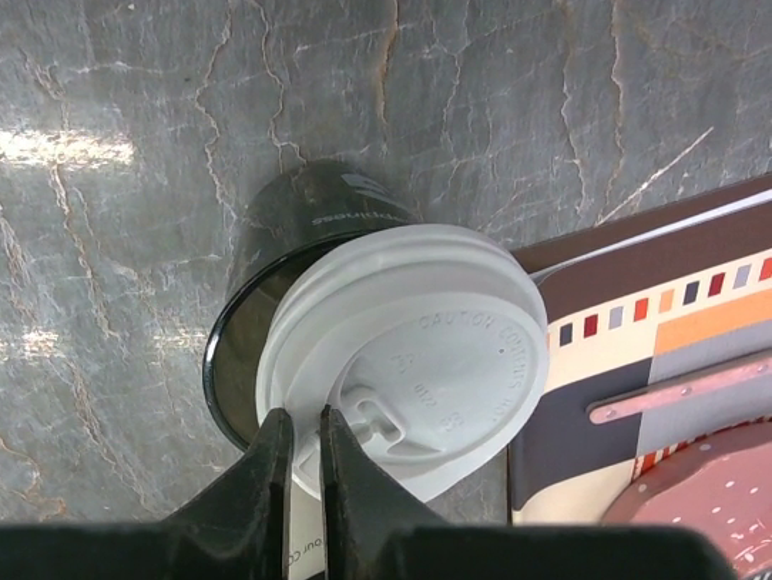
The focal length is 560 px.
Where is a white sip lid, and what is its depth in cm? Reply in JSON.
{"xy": [412, 329], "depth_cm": 13.1}
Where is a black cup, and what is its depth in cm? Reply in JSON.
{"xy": [321, 204], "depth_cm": 16.3}
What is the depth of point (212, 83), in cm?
19.4
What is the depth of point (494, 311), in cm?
13.2
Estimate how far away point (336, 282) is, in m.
0.128
